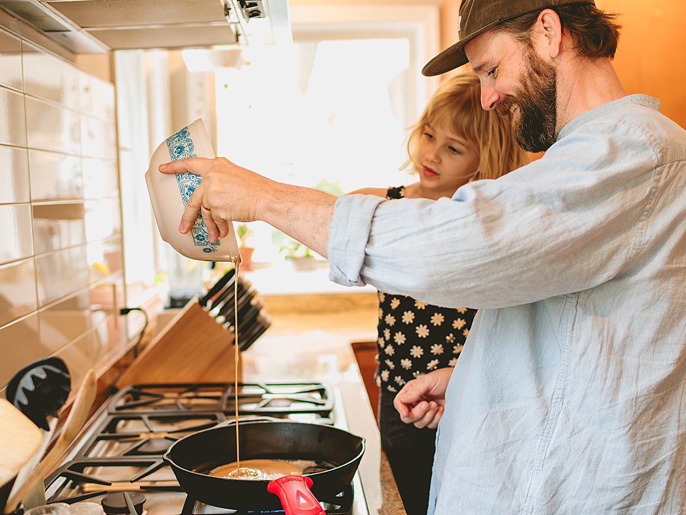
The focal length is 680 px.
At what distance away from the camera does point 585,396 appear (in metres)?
0.78

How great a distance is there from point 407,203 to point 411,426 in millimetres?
975

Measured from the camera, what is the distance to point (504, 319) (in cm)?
85

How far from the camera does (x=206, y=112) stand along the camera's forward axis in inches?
116

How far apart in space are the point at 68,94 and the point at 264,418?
2.63 ft

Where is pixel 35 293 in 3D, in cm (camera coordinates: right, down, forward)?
(-57, 7, 124)

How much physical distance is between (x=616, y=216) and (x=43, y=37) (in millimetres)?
1114

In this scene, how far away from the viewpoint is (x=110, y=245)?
1782 millimetres

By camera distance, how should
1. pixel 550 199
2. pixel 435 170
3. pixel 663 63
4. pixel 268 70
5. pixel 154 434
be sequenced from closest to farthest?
pixel 550 199 → pixel 154 434 → pixel 435 170 → pixel 663 63 → pixel 268 70

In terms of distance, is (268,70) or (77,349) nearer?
(77,349)

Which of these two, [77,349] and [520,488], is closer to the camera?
[520,488]

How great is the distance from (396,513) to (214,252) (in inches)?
17.9

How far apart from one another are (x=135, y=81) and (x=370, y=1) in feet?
3.64

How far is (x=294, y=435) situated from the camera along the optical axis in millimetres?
1164

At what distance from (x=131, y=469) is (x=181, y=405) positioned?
1.08 ft

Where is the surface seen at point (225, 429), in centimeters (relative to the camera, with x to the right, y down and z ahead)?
(-20, 29, 115)

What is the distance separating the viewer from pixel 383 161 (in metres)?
3.22

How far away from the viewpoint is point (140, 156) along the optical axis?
255 cm

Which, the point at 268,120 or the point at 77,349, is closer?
the point at 77,349

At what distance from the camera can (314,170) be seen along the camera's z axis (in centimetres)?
319

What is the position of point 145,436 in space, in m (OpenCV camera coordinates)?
(-0.38, 0.34, 1.29)

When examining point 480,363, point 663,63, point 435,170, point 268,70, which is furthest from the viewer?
point 268,70

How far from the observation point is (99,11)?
1.14m
